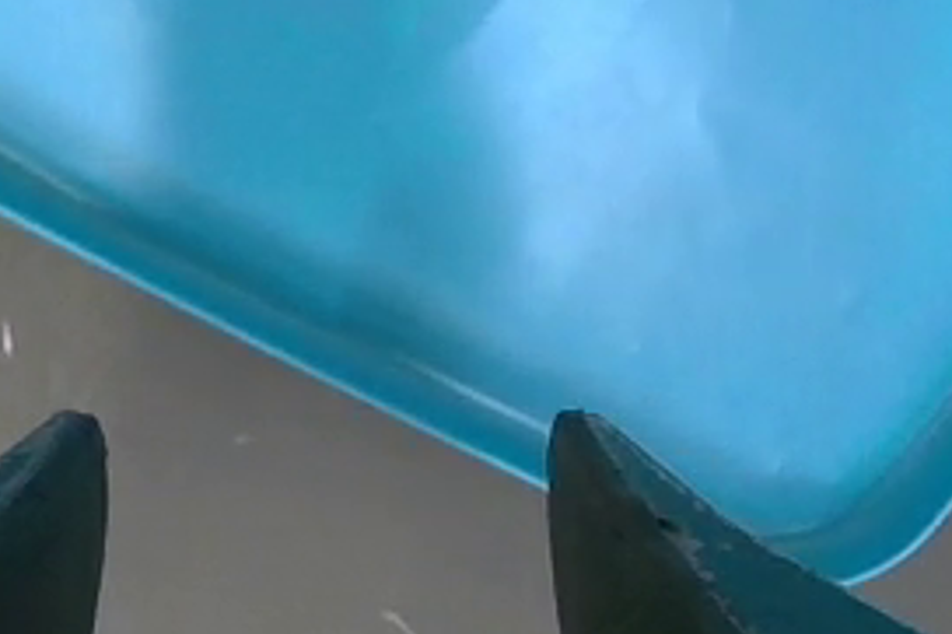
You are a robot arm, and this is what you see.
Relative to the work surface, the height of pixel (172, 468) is 0.0 centimeters.
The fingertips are 5.2 centimeters off the work surface.
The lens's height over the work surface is 18.7 centimeters.
